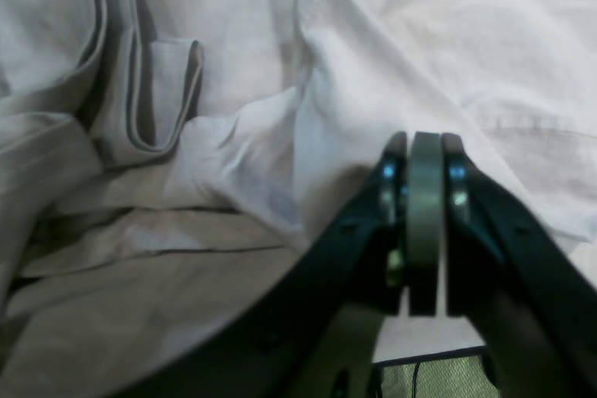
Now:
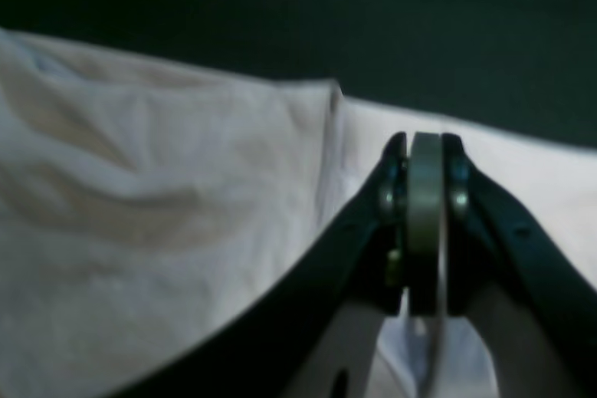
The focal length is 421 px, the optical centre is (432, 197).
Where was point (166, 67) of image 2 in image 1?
out of view
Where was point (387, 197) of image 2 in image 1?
on the gripper
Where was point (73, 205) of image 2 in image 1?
out of view
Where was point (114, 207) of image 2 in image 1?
out of view
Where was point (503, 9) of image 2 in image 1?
out of view
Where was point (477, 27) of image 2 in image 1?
out of view
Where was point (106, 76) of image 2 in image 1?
out of view
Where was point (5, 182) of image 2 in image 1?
out of view
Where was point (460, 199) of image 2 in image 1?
on the gripper
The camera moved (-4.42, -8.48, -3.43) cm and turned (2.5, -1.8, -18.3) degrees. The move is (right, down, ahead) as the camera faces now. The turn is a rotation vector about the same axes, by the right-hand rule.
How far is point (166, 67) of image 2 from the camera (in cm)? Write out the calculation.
Same point in image 1: out of view, so can't triangulate
Depth ≈ 23.4 cm
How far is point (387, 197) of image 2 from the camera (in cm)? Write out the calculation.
Same point in image 1: it moves with the camera, so can't triangulate
Depth ≈ 9.1 cm
